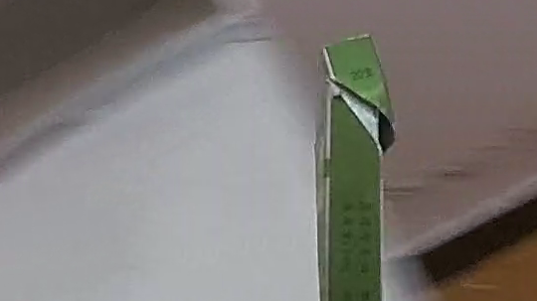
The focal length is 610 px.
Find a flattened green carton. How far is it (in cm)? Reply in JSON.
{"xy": [352, 264], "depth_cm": 11.3}
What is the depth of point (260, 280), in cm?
25.3
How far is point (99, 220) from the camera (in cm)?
32.9
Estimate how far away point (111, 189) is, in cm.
34.6
